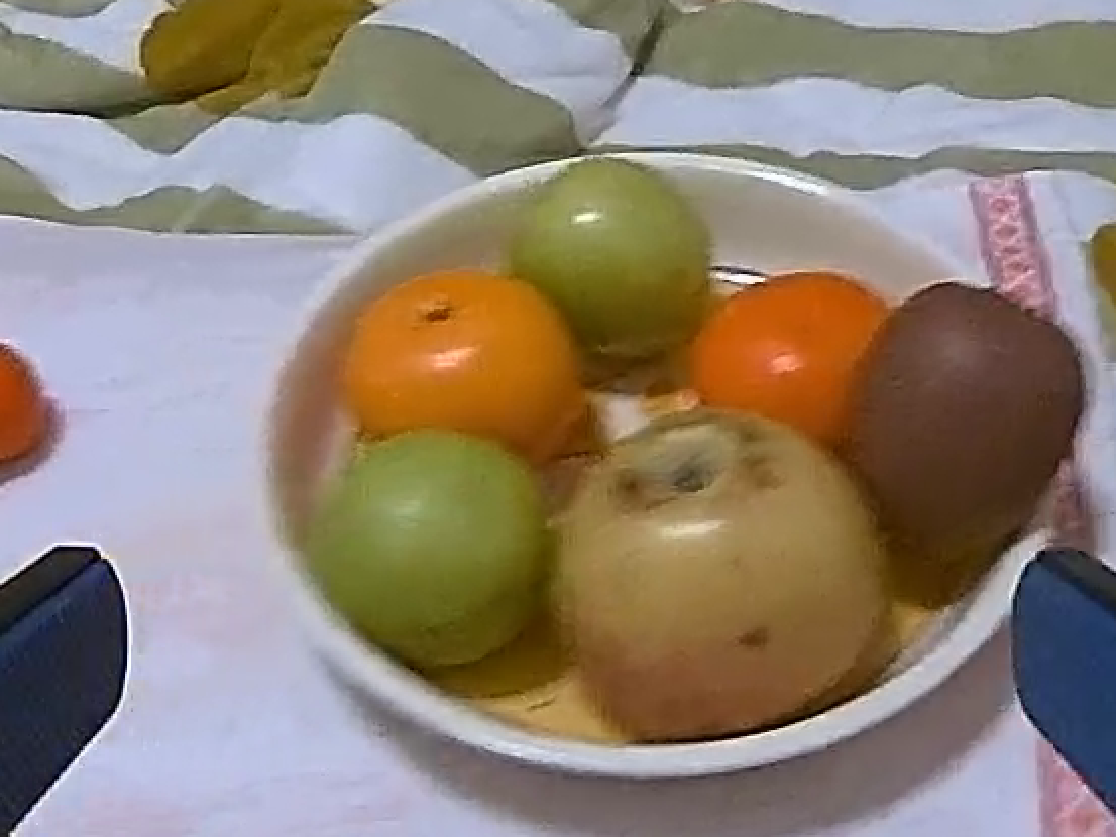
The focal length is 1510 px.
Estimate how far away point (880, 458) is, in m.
0.331
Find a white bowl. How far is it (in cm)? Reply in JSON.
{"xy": [384, 674], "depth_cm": 31.4}
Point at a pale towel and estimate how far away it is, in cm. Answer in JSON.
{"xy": [136, 303], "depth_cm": 45.7}
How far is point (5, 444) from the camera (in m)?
0.397
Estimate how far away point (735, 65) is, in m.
0.874
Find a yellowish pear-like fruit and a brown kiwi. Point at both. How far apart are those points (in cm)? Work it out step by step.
Yellowish pear-like fruit: pixel (721, 575), depth ≈ 30.0 cm
Brown kiwi: pixel (963, 414), depth ≈ 32.5 cm
Offset across the image ≈ 6.4 cm
Depth offset = 32.5 - 30.0 = 2.5 cm
Distance = √(offset across the image² + depth offset²) = √(6.4² + 2.5²) = 6.9 cm
